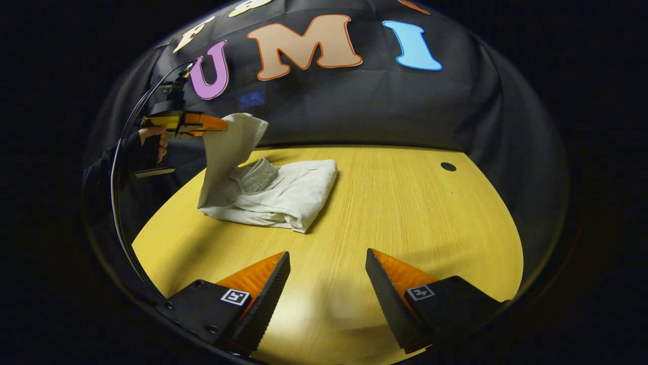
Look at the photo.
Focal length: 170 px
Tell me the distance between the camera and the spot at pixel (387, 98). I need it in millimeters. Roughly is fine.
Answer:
427mm
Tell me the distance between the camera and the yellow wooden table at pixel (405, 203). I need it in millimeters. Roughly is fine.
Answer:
321mm
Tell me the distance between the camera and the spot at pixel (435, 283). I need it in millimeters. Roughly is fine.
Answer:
69mm
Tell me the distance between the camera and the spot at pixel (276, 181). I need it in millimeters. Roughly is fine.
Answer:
420mm
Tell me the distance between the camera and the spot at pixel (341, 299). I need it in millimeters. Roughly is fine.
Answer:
181mm
